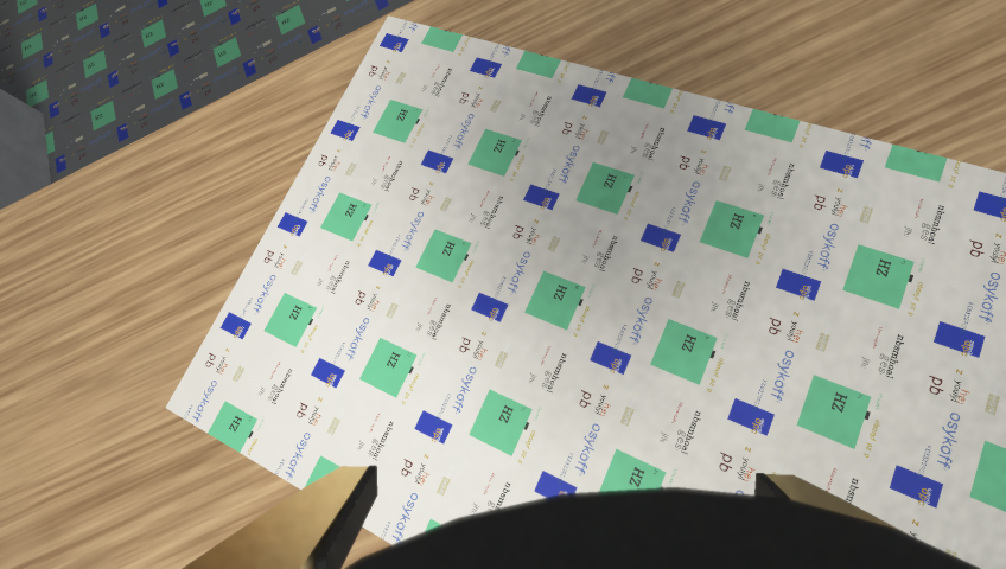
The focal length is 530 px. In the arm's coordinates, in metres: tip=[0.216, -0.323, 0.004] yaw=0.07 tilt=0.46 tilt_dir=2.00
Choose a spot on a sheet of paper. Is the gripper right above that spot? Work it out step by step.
Sheet of paper: pixel (615, 302)
Spot straight below the gripper: (584, 467)
Offset right in the image ≈ 0.013 m
Offset up in the image ≈ 0.060 m
Image right, in the arm's axes = (cos(yaw), sin(yaw)) = (cos(0.07), sin(0.07)) = (0.998, 0.070)
Image up, in the arm's axes = (-sin(yaw), cos(yaw)) = (-0.070, 0.998)
Move = offset right × image right + offset up × image up = 0.013 × (0.998, 0.070) + 0.060 × (-0.070, 0.998) = (0.009, 0.061) m
Goal = tip + move = (0.216, -0.323) + (0.009, 0.061) = (0.225, -0.262) m
Distance to move = √(0.009² + 0.061²) = 0.062 m
Lined up (within 0.02 m)? 0.062 ≥ 0.02, so no
